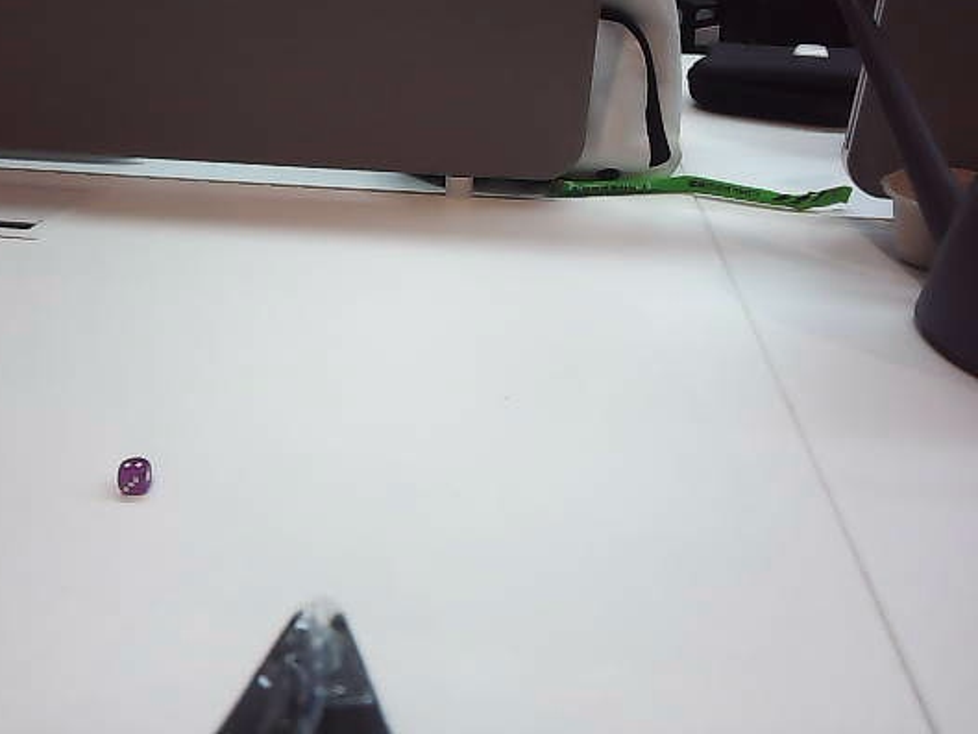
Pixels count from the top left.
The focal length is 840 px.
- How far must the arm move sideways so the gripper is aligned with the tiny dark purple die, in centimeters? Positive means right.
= -10.9
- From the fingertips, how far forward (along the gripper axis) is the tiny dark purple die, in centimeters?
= 20.4
